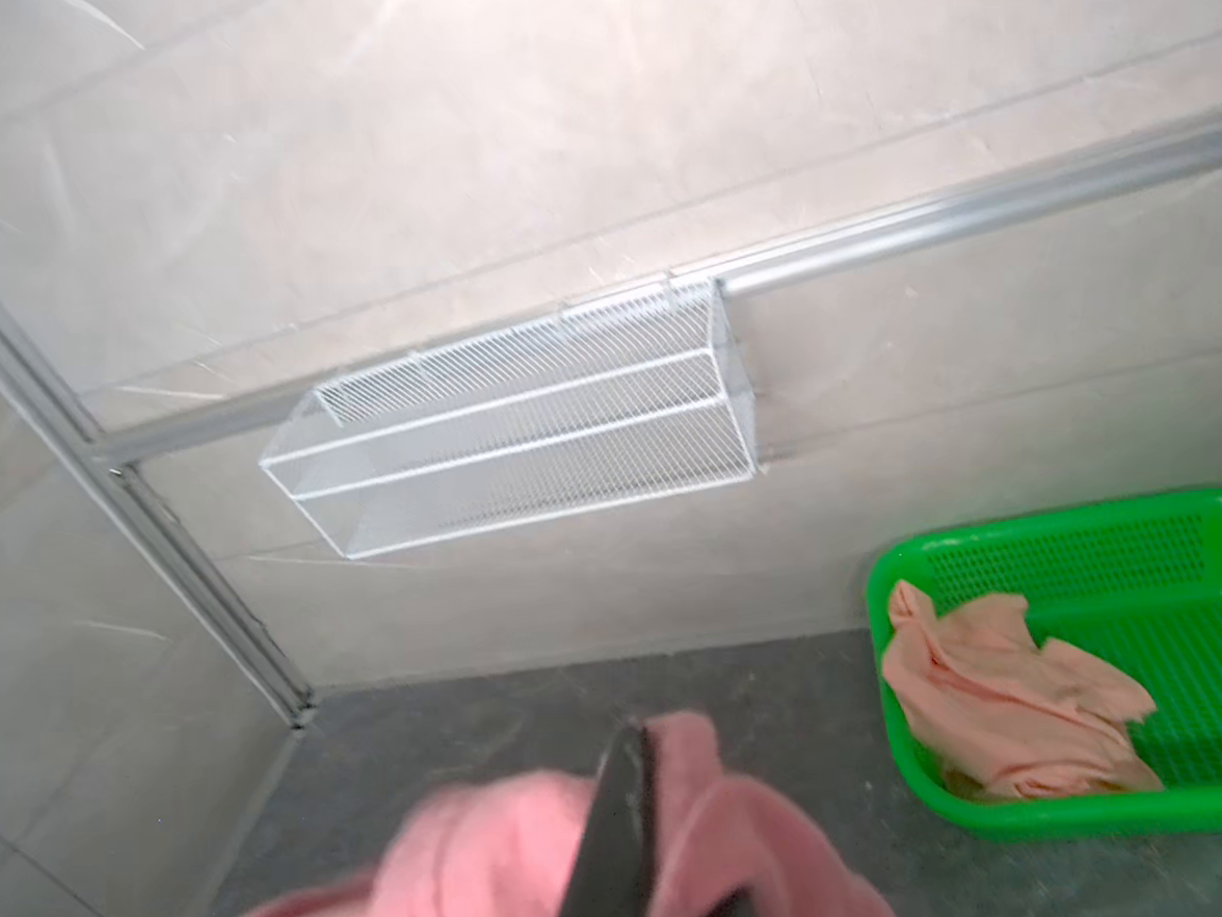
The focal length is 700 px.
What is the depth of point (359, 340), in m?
0.697
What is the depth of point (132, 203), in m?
0.653
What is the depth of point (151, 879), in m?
0.791
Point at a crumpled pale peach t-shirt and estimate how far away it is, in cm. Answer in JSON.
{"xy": [1002, 707], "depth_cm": 57.8}
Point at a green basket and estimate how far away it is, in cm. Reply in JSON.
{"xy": [1220, 813], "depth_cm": 48.3}
